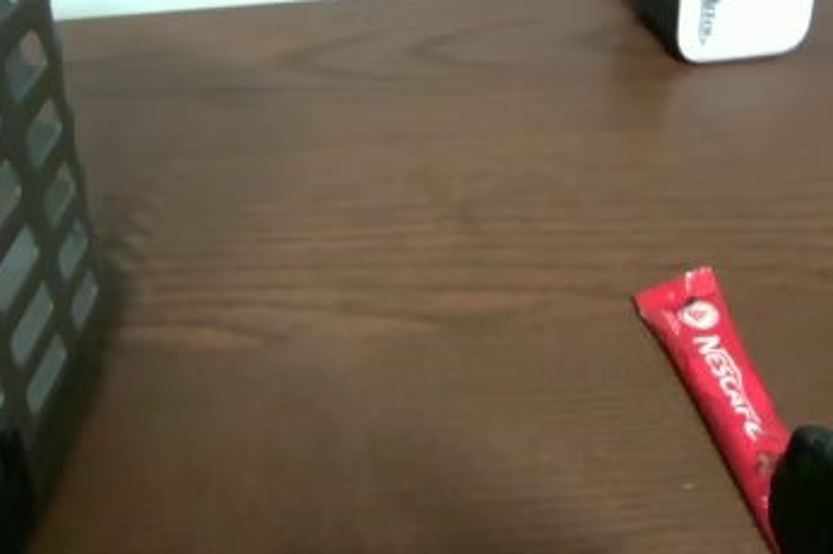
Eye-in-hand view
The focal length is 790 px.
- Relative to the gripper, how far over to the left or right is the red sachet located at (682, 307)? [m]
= right 0.116
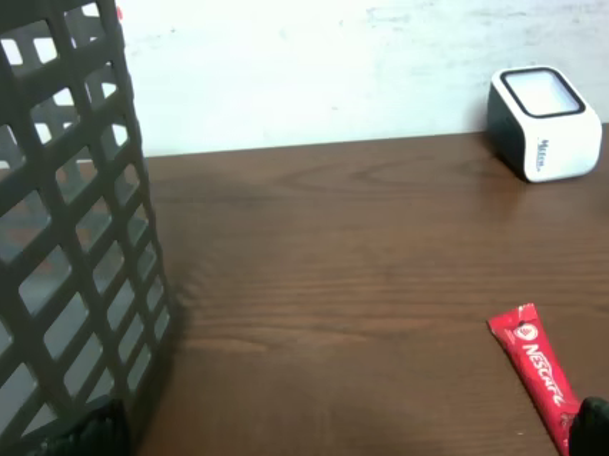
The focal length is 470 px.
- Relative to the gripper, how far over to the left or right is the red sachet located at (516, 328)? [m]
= right 0.115
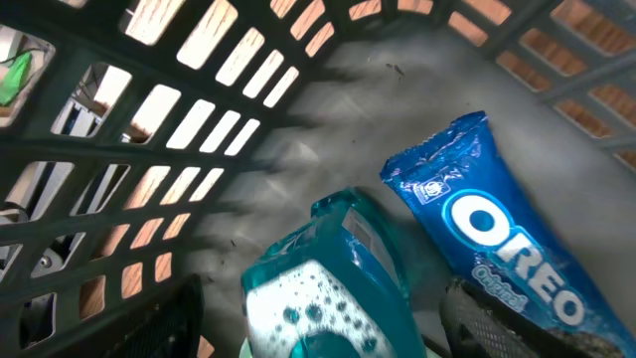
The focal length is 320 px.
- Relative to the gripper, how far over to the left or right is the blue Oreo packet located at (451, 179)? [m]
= right 0.067
